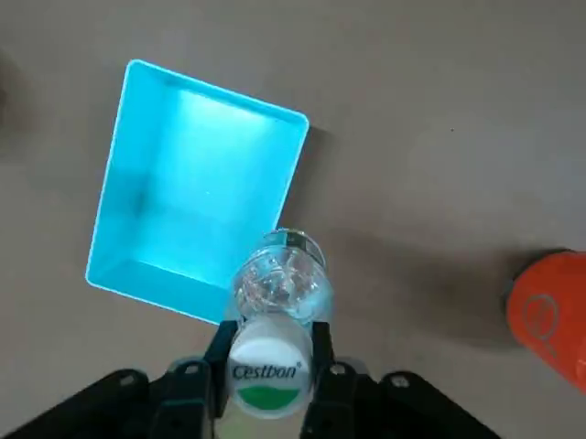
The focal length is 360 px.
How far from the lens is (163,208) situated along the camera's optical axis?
586 mm

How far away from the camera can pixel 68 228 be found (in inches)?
23.62

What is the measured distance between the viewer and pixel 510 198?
56.3cm

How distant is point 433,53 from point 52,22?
0.57m

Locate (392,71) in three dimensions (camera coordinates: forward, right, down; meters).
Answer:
(0.527, 0.146, -0.228)

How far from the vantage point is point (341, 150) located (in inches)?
21.87

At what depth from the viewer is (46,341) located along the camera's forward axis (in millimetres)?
650

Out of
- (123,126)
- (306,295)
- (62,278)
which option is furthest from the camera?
(62,278)

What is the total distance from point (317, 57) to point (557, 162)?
0.41m

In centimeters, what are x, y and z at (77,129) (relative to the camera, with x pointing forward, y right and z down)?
(56.3, -34.7, -15.2)

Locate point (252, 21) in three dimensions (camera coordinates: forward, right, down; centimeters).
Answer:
(51.9, -6.2, -29.9)

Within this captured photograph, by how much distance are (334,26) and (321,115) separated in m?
0.13

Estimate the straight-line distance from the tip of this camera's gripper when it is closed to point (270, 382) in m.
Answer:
0.03

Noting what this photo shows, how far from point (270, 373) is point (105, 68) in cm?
58.2

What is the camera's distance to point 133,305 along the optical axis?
628 millimetres

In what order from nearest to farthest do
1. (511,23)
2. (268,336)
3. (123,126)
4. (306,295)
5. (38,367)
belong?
(268,336) < (306,295) < (123,126) < (511,23) < (38,367)

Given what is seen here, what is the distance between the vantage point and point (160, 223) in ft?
1.94

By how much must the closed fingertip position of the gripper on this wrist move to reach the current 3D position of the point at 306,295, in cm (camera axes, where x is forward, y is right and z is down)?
(1.1, 1.4, -1.7)

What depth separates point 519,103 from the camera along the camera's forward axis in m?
0.53

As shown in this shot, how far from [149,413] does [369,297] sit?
54.9cm

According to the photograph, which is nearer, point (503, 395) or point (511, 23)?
point (511, 23)

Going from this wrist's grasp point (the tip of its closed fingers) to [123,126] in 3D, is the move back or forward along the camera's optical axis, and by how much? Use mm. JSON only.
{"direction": "forward", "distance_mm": 316}

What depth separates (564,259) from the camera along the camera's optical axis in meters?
0.54

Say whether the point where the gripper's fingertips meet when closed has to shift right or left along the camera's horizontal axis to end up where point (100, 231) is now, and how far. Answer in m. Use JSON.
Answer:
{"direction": "left", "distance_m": 0.268}

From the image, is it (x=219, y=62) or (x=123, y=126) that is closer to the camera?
(x=123, y=126)

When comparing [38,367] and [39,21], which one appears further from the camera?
[38,367]

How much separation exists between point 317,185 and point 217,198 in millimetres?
163
